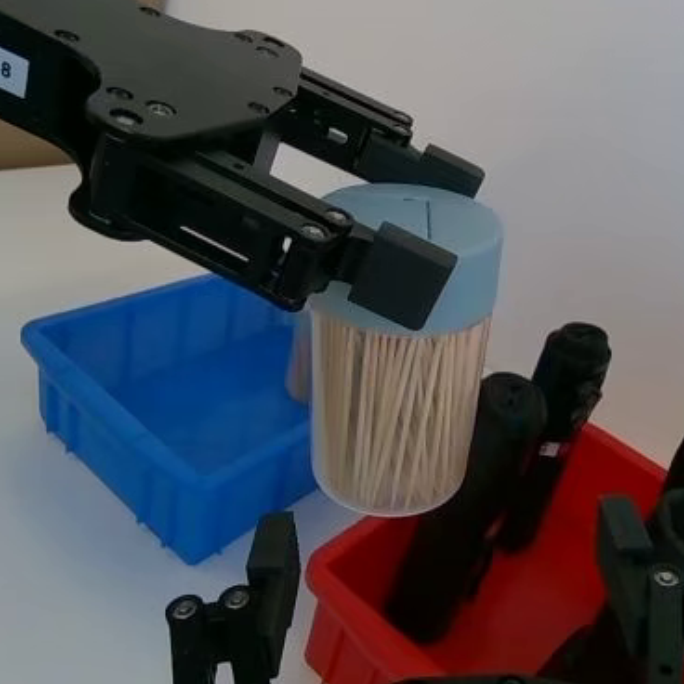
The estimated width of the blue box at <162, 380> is 6.3 inches.
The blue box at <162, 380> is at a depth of 21.0 inches.
